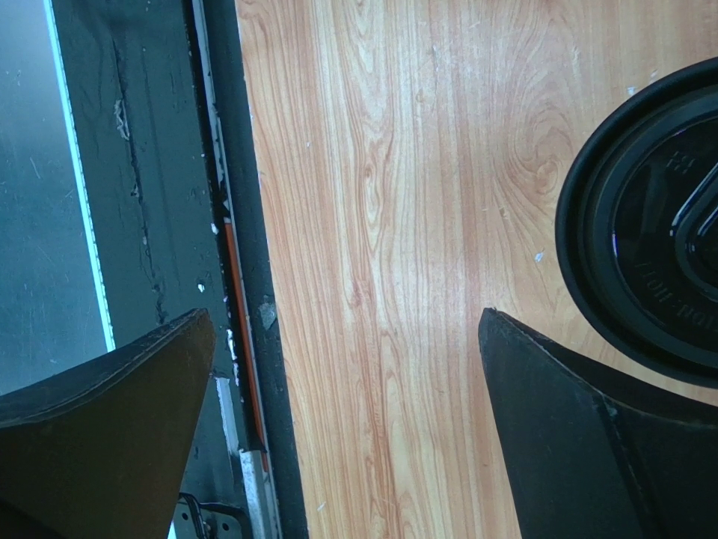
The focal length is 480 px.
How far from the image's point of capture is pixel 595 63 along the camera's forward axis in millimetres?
215

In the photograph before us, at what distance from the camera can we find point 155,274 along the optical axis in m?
0.347

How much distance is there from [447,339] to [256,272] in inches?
5.25

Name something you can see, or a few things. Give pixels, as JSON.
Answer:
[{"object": "lid", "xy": [711, 213]}]

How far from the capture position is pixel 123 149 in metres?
0.338

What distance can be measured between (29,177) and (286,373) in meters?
0.278

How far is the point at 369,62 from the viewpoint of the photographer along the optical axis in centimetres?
25.8

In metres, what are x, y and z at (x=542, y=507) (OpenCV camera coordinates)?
(0.039, 0.050, 0.103)

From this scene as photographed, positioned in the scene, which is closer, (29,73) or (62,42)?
(62,42)

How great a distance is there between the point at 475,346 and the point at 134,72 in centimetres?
28.7

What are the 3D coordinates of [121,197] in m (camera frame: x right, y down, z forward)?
(-0.174, -0.053, 0.347)

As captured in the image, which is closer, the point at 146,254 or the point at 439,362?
the point at 439,362

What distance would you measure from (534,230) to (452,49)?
0.098 metres

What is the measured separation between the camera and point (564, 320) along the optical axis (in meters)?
0.239

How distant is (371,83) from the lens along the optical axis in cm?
26.0

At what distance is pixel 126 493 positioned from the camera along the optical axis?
0.304 feet

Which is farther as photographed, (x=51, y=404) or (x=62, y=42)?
(x=62, y=42)

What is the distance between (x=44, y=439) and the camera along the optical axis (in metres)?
0.068
